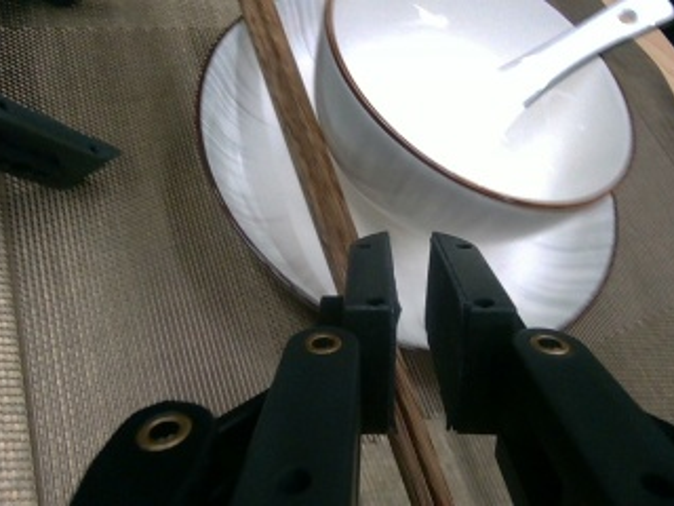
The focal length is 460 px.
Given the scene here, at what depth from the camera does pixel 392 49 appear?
0.169m

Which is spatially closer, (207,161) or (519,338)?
(519,338)

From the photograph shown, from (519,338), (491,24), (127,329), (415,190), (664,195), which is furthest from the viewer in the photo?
(664,195)

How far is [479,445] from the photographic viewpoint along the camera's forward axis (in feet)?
0.546

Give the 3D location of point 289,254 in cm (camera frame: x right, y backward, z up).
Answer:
(-1.6, -16.1, 0.0)

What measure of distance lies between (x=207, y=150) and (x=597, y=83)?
14.6 cm

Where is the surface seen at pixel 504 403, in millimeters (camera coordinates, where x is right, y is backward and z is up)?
(28, -74, -25)

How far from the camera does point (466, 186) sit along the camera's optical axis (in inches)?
4.80

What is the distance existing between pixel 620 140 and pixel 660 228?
0.129 m

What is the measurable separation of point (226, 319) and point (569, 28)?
0.566 ft

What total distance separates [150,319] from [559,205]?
0.444 feet

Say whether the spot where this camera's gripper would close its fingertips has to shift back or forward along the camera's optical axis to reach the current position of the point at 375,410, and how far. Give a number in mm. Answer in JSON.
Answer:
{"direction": "back", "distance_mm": 32}

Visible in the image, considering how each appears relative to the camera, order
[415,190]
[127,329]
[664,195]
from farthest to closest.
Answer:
[664,195] > [127,329] > [415,190]

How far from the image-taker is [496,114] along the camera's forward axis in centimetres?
17.5

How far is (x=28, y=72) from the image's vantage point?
190 mm

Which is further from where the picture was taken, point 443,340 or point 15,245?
point 15,245

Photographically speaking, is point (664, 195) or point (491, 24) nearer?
point (491, 24)

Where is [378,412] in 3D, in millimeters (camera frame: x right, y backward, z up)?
(7, -79, -28)

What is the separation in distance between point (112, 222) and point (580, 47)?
186mm

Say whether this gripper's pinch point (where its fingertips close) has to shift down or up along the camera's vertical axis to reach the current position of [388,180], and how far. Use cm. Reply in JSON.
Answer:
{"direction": "up", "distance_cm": 2.8}

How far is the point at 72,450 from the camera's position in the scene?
0.449 ft

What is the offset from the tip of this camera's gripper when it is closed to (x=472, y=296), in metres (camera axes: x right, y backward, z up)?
(0.008, 0.034, -0.001)

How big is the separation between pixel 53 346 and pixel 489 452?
6.02 inches

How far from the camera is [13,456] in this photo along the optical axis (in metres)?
0.133

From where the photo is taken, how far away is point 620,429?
5.2 cm

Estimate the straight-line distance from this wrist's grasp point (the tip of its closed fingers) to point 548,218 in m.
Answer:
0.054

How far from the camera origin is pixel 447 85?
175mm
